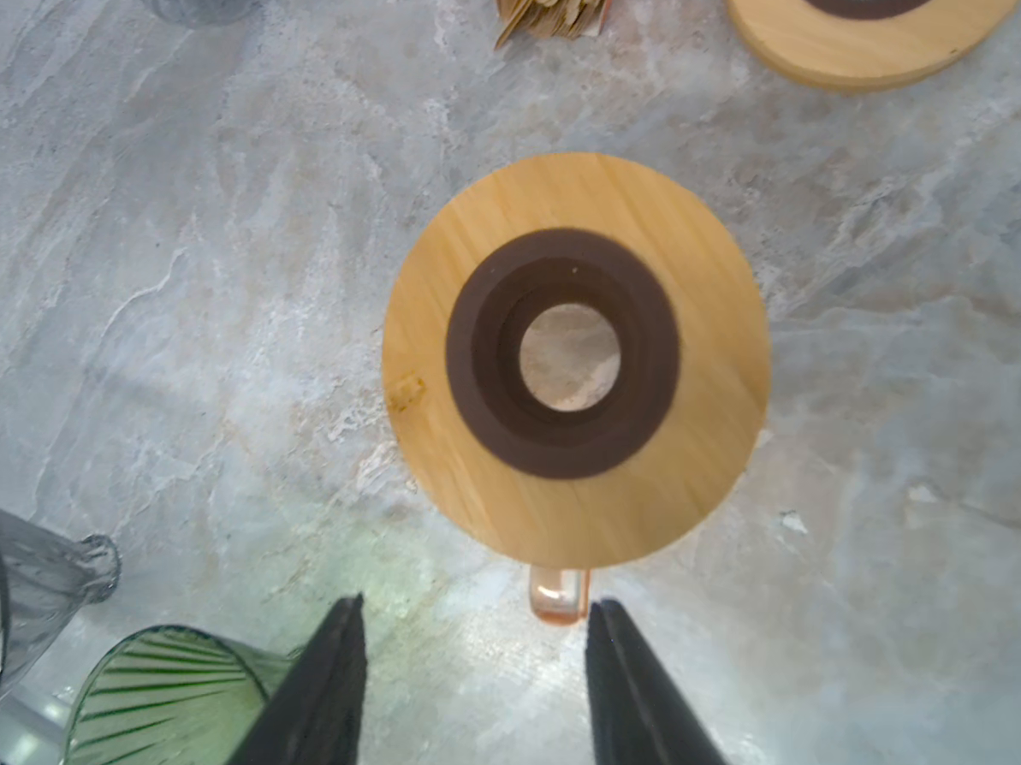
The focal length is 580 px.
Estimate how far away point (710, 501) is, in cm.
13.4
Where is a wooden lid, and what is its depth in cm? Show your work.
Location: (567, 487)
Edges: (383, 370), (769, 351)
Size in the image = √((769 − 383)² + (370 − 351)²) = 386 px
Actual size ≈ 9.8 cm
Depth = focal length × actual size ÷ size in the image = 580 × 9.8 ÷ 386 = 14.7 cm
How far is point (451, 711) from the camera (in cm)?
24.2
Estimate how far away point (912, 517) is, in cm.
20.3
